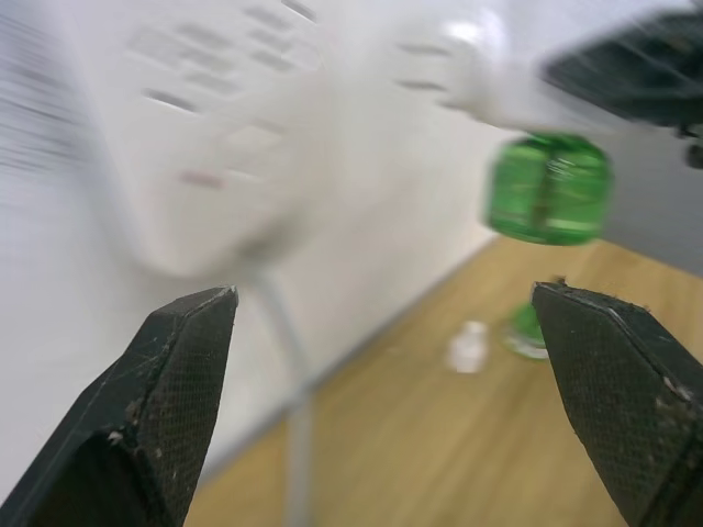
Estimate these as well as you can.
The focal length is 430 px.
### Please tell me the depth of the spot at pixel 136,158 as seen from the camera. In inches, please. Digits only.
4.5

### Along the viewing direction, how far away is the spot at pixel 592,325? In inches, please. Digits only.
3.1

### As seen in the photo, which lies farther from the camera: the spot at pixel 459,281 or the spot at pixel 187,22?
spot at pixel 459,281

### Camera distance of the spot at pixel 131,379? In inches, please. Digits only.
2.5

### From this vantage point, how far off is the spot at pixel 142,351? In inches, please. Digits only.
2.6

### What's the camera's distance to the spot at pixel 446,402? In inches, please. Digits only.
11.8

